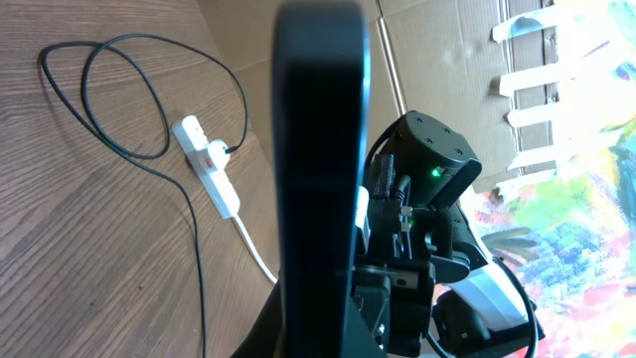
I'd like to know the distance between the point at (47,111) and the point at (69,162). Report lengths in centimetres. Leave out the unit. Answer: 5.8
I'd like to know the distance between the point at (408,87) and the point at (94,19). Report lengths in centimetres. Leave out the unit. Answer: 72.9
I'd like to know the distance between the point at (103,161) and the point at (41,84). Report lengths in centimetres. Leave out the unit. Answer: 10.2
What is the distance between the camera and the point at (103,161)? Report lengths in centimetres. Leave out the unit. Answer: 39.8
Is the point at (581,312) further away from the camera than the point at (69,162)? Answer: yes
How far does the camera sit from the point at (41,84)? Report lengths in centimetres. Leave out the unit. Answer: 34.8
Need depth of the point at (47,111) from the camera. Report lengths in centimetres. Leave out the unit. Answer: 34.5
